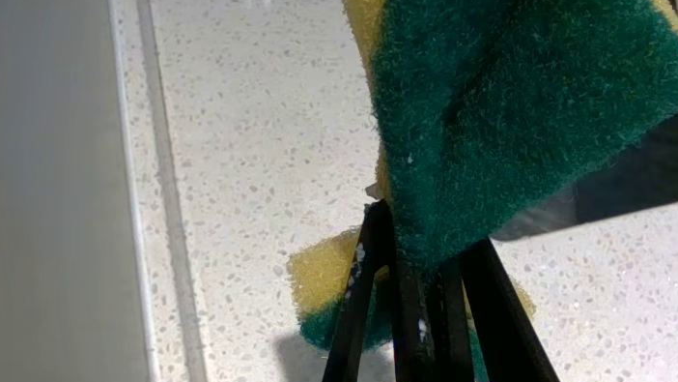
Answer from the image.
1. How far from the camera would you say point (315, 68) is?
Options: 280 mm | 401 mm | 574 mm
401 mm
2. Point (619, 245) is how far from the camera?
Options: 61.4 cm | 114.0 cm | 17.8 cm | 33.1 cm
33.1 cm
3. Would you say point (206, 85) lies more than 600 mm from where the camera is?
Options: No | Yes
No
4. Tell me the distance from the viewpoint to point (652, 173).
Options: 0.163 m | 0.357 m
0.357 m
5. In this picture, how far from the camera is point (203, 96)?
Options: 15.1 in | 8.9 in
15.1 in
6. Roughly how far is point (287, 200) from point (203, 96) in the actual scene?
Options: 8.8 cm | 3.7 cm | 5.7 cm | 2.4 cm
8.8 cm
